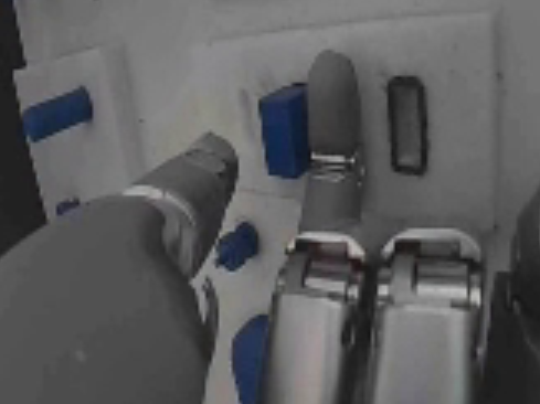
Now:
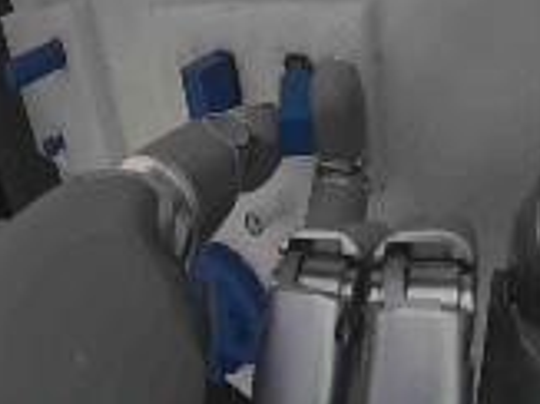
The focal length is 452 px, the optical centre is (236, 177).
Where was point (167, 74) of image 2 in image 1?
[225, 117]
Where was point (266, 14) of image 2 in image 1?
[362, 36]
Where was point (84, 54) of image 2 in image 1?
[115, 105]
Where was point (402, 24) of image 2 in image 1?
[526, 39]
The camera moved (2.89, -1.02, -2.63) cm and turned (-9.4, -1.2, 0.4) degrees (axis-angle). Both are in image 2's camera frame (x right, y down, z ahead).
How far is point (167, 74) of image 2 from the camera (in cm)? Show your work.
In image 1: (225, 117)
Lens distortion: too large to triangulate
Estimated depth ≈ 19.7 cm
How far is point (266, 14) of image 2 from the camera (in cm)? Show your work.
In image 1: (362, 36)
Lens distortion: too large to triangulate
Estimated depth ≈ 14.0 cm
